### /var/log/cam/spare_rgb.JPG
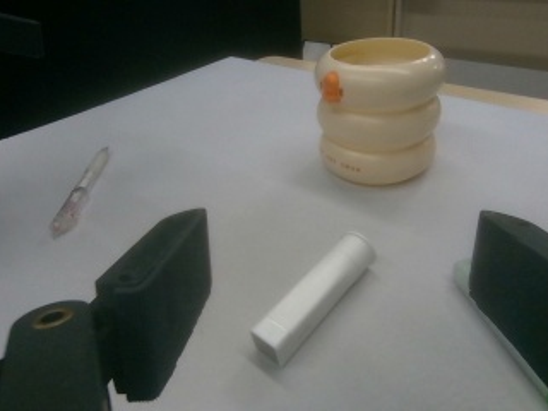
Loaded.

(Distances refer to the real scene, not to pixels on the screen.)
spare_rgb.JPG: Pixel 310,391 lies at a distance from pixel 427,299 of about 9 cm.
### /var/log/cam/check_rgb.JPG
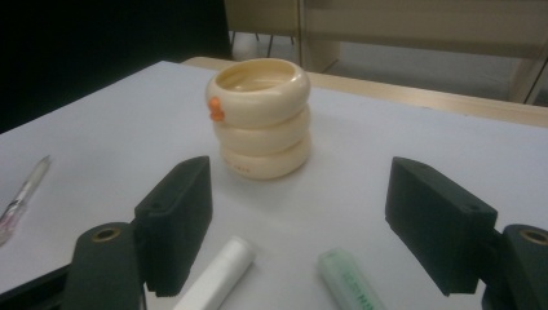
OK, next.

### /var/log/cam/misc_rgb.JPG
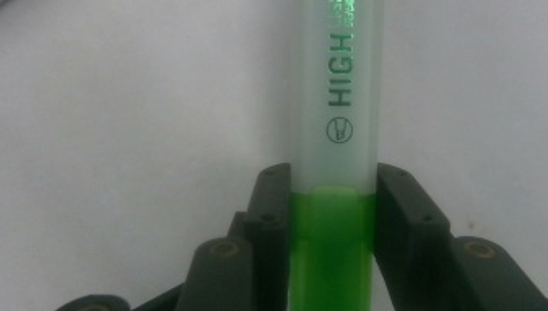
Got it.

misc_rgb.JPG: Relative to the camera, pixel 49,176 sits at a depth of 13 cm.
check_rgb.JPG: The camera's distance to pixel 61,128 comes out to 43 cm.
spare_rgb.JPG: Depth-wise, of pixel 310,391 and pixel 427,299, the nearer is pixel 310,391.
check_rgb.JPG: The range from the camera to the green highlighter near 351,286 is 19 cm.
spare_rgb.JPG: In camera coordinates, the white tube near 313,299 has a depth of 20 cm.
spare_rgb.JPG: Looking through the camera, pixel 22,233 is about 32 cm away.
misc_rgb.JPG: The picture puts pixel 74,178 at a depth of 13 cm.
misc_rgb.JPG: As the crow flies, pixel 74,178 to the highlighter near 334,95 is 10 cm.
